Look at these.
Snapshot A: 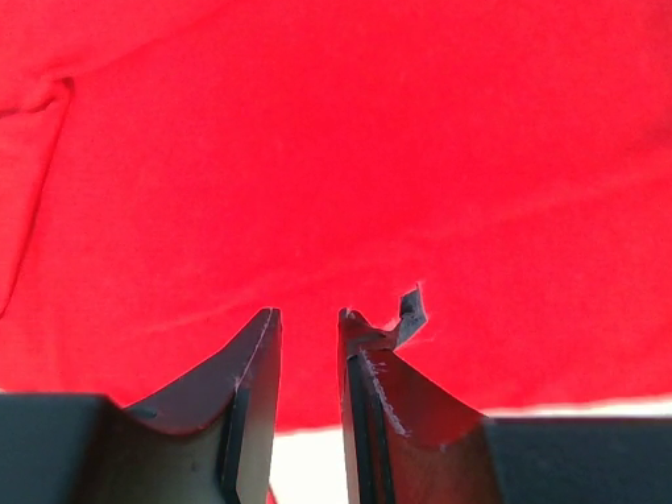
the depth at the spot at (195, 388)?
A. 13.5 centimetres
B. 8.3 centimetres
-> B. 8.3 centimetres
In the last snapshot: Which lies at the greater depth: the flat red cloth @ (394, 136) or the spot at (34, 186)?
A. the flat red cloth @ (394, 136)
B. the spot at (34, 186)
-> B. the spot at (34, 186)
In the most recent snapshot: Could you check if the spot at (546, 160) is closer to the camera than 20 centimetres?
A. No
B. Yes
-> A. No
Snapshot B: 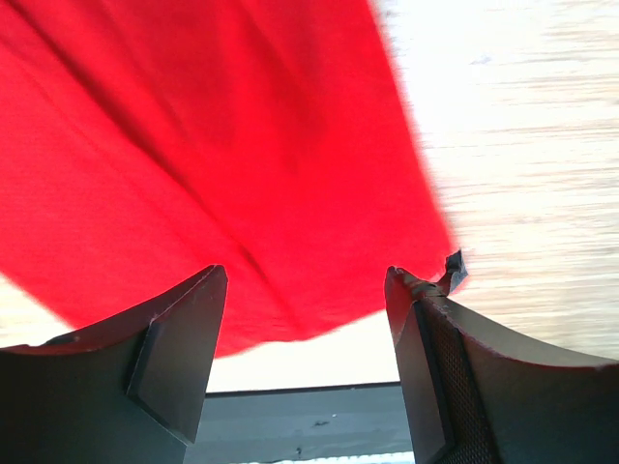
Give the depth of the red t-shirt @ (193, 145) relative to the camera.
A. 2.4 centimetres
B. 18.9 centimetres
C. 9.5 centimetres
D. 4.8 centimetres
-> B. 18.9 centimetres
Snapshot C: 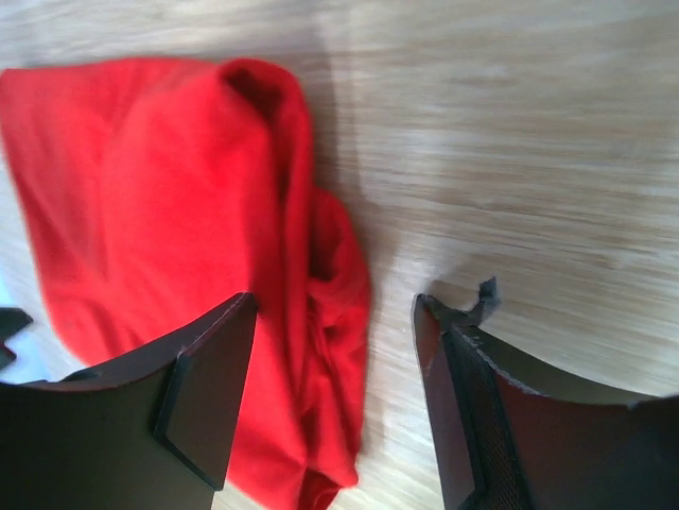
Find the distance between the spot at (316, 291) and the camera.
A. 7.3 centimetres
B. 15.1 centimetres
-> B. 15.1 centimetres
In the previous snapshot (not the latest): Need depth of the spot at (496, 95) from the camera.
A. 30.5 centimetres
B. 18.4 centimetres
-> B. 18.4 centimetres
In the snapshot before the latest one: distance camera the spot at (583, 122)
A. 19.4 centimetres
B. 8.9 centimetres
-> A. 19.4 centimetres
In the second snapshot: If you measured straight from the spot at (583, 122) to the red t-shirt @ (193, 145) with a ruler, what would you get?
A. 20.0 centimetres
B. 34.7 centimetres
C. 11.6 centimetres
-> A. 20.0 centimetres
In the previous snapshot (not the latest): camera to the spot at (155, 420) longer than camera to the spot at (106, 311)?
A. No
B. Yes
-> A. No
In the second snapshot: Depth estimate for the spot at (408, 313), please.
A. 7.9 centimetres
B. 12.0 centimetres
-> B. 12.0 centimetres
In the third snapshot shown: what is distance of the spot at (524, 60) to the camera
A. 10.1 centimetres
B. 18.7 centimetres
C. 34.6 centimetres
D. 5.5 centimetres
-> A. 10.1 centimetres
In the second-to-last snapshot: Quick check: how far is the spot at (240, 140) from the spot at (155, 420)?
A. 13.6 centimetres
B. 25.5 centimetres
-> A. 13.6 centimetres
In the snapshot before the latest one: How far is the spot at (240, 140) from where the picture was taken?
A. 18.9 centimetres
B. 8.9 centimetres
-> A. 18.9 centimetres
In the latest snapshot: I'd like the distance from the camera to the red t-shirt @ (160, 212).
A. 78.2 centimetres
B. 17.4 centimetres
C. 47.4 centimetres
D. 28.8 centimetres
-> B. 17.4 centimetres
